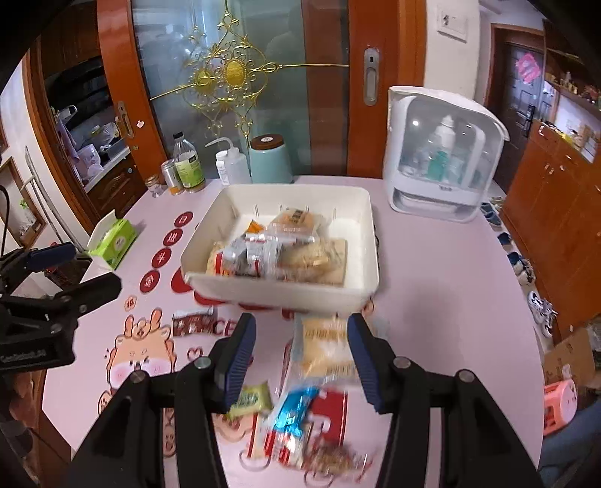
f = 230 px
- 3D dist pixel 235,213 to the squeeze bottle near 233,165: 13.6 centimetres
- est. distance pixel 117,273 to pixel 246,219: 36.9 centimetres
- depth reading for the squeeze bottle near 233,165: 53.7 centimetres
